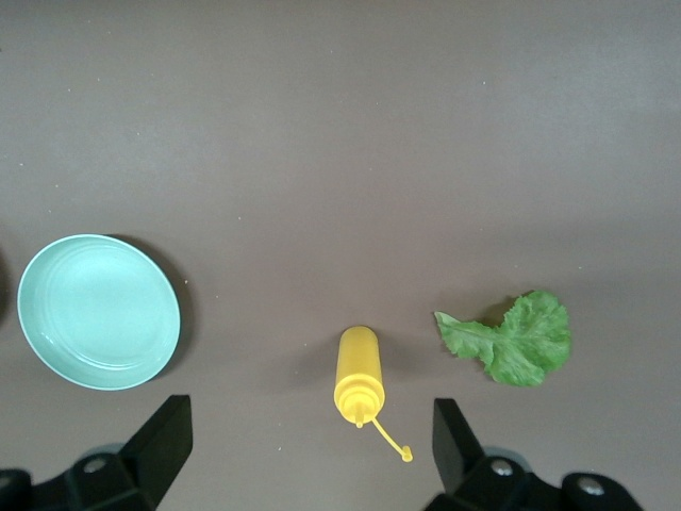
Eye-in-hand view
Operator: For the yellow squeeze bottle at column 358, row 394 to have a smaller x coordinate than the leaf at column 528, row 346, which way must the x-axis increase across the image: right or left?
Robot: right
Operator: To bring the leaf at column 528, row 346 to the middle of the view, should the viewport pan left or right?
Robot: right
